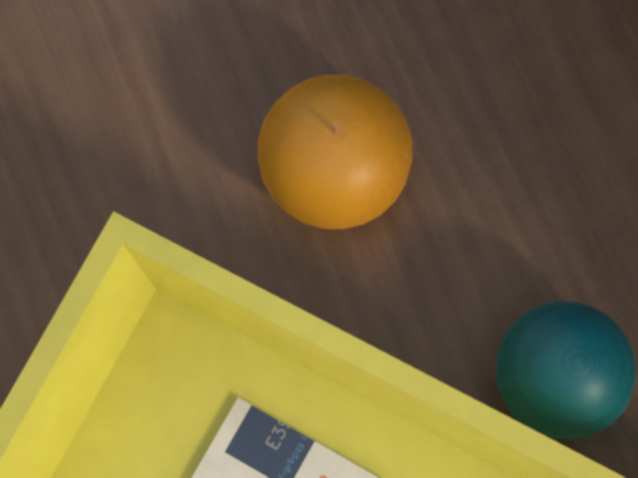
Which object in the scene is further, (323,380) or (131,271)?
(323,380)

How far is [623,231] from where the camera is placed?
26.94 inches

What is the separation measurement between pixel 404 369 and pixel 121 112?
23.8 centimetres

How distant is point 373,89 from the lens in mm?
641

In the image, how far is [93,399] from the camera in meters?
0.66

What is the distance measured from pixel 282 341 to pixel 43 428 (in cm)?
11.4

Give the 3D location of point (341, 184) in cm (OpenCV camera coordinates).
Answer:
(1.1, -2.6, 62.3)

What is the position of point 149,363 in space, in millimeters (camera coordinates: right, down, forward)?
(-86, 63, 667)

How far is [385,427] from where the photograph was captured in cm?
66.1

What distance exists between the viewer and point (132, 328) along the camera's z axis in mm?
665

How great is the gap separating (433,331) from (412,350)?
0.048ft

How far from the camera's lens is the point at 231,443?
65.5cm

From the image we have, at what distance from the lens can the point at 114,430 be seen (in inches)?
25.99

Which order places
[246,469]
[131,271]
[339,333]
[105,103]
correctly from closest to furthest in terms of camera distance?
[339,333]
[131,271]
[246,469]
[105,103]

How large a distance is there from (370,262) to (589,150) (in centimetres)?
13.1

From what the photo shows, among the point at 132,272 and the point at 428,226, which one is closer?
the point at 132,272

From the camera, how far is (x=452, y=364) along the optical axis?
0.67 m
